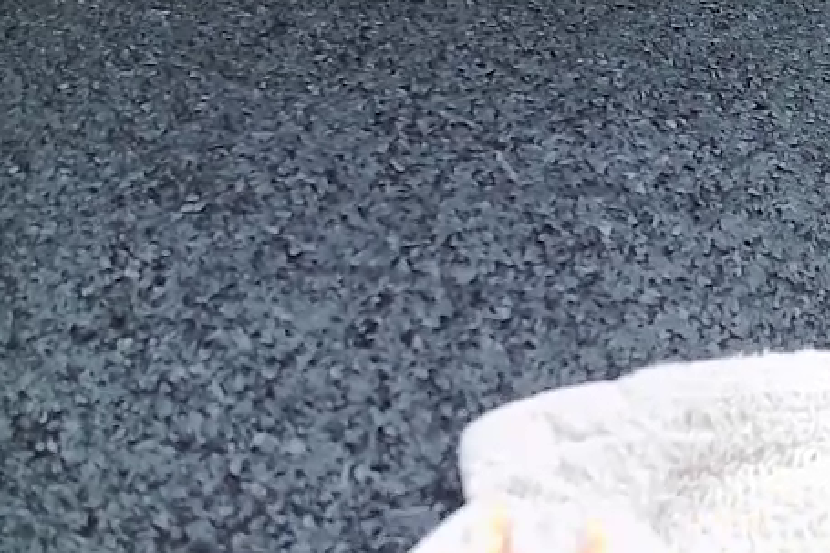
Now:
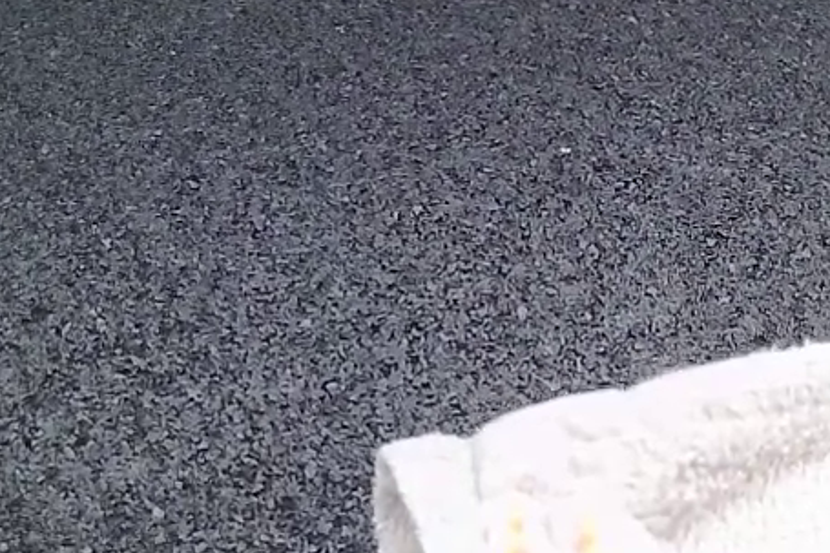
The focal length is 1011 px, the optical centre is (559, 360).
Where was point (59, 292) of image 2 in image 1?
out of view
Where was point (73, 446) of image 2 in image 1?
out of view
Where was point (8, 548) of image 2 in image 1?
out of view
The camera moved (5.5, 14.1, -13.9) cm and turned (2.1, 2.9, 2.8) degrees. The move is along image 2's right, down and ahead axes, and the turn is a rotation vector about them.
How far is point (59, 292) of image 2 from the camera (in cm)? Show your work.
Same point in image 1: out of view, so can't triangulate
Estimated depth ≈ 19.2 cm
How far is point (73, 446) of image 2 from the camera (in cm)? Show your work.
Same point in image 1: out of view, so can't triangulate
Estimated depth ≈ 17.7 cm
